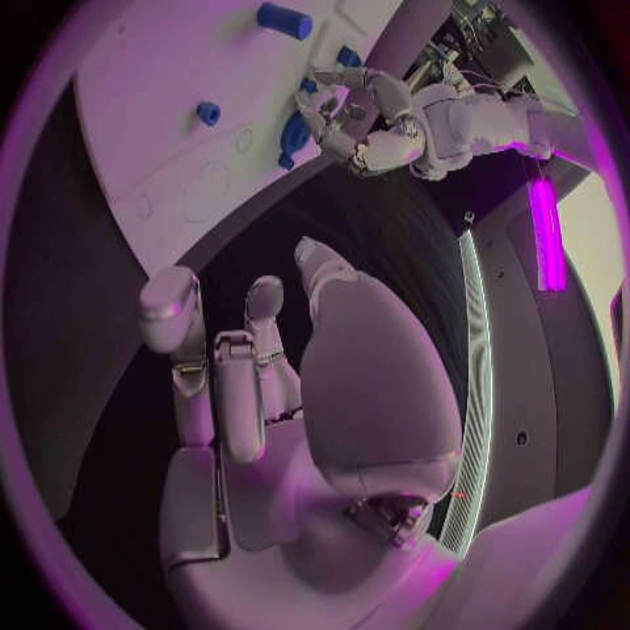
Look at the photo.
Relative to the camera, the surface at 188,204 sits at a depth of 142 mm.
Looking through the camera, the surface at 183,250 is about 176 mm away.
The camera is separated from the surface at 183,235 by 163 mm.
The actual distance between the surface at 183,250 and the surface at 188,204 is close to 53 mm.
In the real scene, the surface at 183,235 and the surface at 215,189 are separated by 56 mm, point to point.
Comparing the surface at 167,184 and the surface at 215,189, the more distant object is the surface at 215,189.
